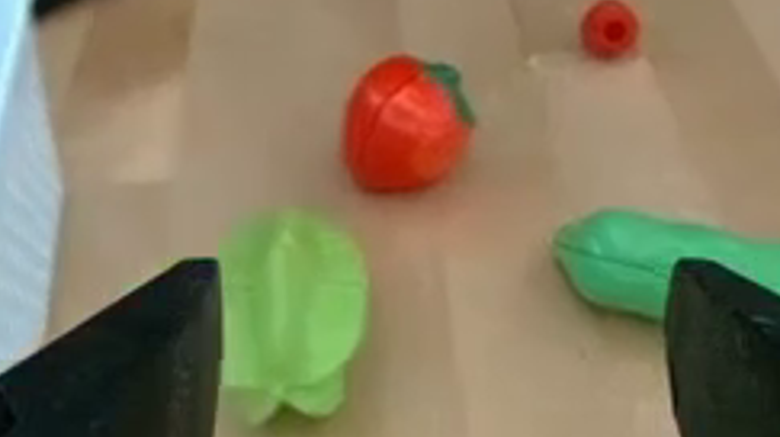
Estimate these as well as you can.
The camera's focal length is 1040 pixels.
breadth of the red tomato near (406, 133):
4.3 cm.
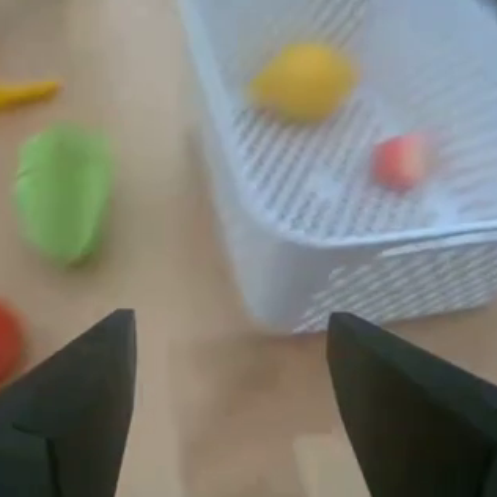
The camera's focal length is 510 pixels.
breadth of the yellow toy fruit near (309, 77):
4.8 cm.
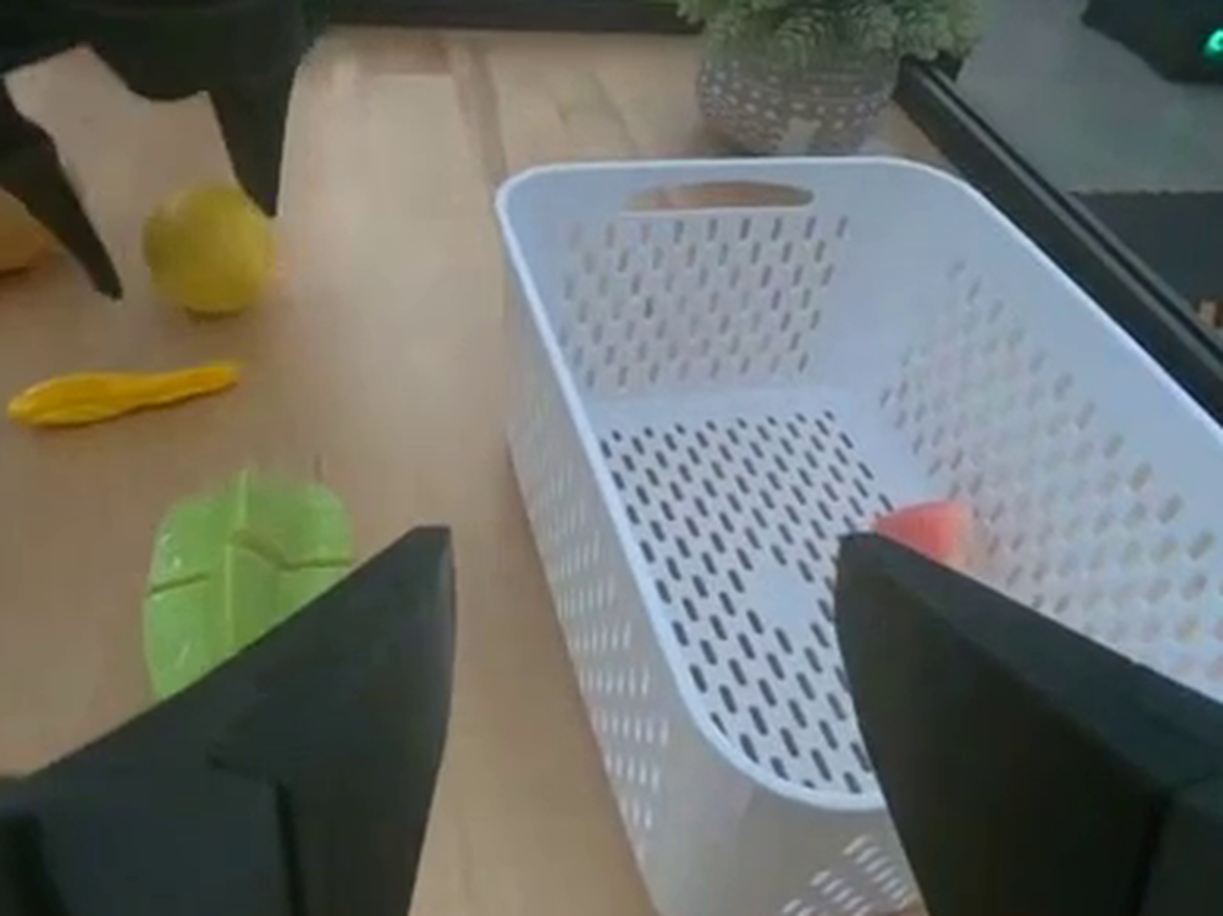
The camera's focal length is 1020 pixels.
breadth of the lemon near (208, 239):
4.2 cm.
